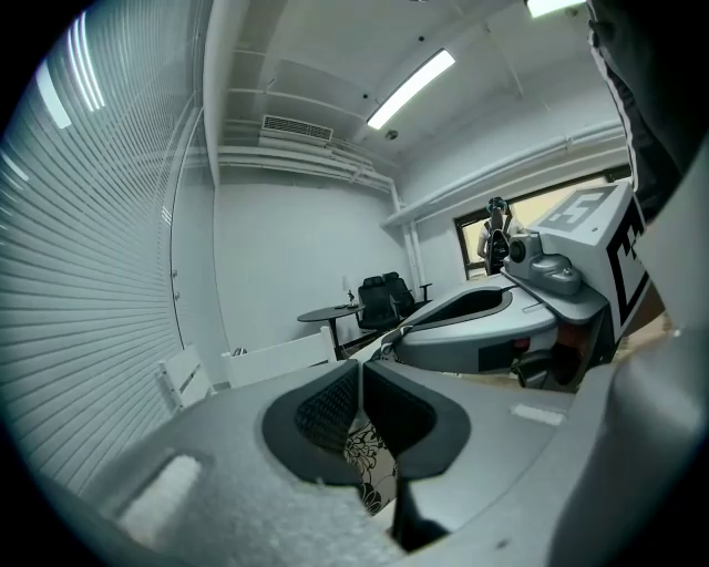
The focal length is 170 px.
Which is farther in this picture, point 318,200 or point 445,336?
point 318,200

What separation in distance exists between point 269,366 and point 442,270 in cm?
317.7

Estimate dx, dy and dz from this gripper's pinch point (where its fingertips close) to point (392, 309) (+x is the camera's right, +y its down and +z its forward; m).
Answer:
(0.575, 0.465, 2.525)

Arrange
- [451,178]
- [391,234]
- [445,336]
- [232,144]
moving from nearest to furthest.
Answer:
[445,336], [232,144], [451,178], [391,234]

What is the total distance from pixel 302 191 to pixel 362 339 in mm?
2639

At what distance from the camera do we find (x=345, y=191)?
9.520 ft

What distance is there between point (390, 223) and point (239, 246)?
2.602 metres

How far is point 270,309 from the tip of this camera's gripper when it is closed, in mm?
2153

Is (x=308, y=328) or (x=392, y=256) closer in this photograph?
(x=308, y=328)

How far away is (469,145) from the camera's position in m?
1.943

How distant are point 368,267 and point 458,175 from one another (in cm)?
219.1

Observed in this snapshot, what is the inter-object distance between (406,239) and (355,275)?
1.345 metres

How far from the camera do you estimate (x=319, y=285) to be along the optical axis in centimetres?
235.7

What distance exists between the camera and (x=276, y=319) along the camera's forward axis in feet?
6.417

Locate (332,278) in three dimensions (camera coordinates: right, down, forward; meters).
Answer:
(-0.359, 0.013, 2.495)

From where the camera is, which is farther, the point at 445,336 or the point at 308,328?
the point at 308,328

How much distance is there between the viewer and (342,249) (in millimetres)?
2674

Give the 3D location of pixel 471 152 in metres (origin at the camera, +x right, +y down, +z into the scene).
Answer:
(1.814, -1.989, 1.953)

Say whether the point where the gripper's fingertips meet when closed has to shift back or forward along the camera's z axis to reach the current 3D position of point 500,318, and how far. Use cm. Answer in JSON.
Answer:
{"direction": "back", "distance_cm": 3.0}

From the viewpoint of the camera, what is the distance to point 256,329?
5.896 feet

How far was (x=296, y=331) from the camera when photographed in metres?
2.065

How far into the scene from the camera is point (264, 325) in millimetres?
1859

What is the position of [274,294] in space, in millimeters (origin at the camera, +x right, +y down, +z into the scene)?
(-1052, 210, 1994)

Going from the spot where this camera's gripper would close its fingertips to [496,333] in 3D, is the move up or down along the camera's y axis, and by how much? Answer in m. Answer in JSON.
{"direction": "up", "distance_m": 0.022}

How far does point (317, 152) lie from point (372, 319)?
8.336 feet

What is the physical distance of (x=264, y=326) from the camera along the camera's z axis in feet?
6.094

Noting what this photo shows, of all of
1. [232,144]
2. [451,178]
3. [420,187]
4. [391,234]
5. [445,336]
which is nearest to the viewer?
[445,336]
